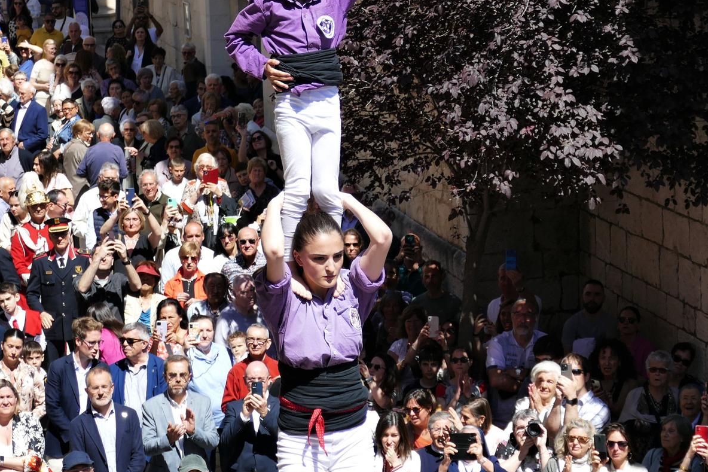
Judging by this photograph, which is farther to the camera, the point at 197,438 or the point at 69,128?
the point at 69,128

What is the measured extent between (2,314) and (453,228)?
4.39 metres

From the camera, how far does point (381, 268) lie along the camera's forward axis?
644 centimetres

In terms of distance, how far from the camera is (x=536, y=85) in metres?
10.5

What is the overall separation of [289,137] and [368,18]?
4.53m

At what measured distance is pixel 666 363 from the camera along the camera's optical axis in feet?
35.6

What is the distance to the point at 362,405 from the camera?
637cm

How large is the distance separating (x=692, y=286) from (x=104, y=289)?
15.2 ft

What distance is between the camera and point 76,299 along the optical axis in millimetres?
12817

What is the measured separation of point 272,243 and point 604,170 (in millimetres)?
5135

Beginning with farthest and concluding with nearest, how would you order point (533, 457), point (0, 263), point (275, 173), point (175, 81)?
1. point (175, 81)
2. point (275, 173)
3. point (0, 263)
4. point (533, 457)

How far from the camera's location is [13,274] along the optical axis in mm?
13419

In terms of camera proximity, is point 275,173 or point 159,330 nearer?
point 159,330

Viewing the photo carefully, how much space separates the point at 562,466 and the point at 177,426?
2493 mm

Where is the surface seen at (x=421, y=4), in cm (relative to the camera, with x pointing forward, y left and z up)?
(1068, -45, 156)

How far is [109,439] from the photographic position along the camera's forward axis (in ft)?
33.3

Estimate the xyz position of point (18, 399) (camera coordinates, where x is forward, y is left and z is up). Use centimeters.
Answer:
(1041, 217, -105)

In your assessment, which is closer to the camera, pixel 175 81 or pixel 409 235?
pixel 409 235

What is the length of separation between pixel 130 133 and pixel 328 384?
11.8m

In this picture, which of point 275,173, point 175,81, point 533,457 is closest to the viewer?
point 533,457

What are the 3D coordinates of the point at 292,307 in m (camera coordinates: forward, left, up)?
(6.15, 0.24, -0.28)

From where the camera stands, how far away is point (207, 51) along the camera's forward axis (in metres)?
23.3

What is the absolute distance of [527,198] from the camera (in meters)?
13.9
